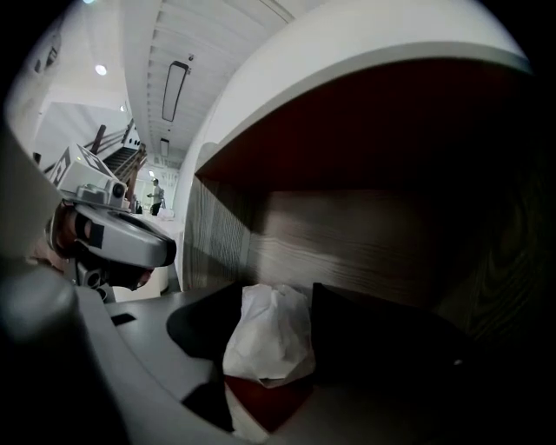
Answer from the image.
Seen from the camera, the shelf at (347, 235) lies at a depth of 15 centimeters.
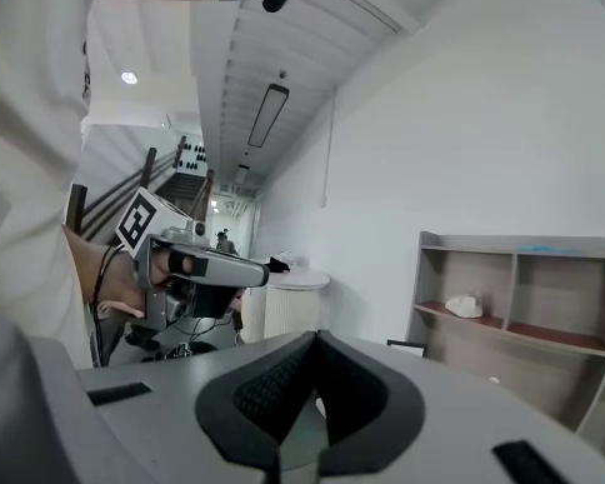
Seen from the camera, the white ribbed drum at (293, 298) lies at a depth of 102 centimeters.
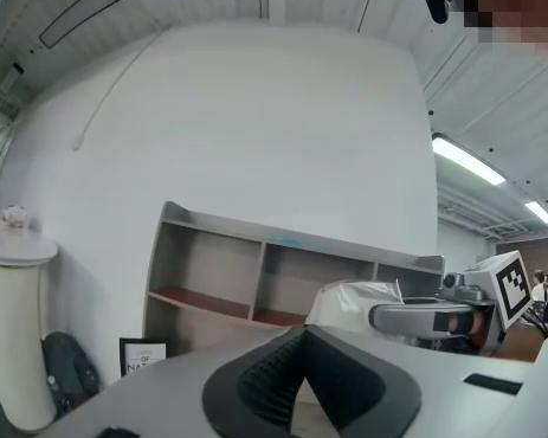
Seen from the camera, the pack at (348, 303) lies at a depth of 17 centimeters.
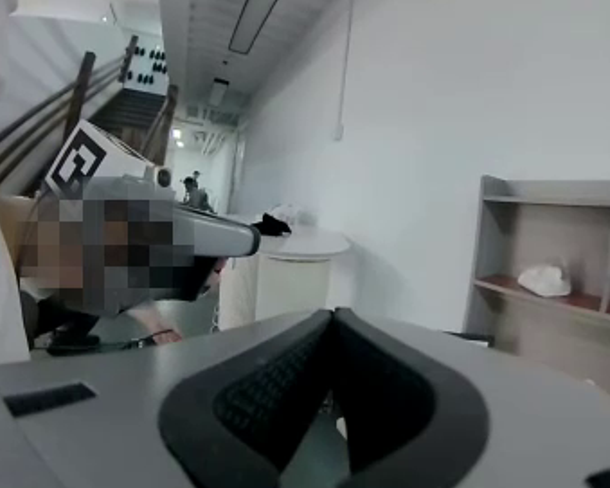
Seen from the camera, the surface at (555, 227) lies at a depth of 51 centimeters.
